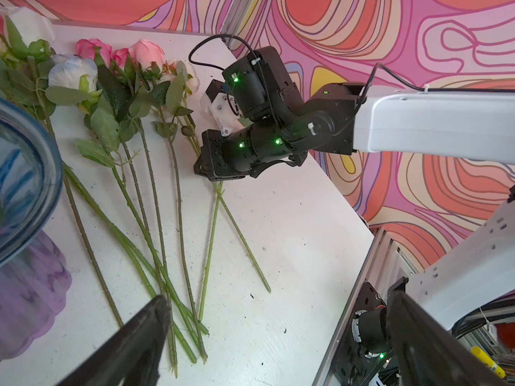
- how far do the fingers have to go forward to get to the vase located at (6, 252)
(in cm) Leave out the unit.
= 1.5
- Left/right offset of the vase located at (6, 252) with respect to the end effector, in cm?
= left by 11.2
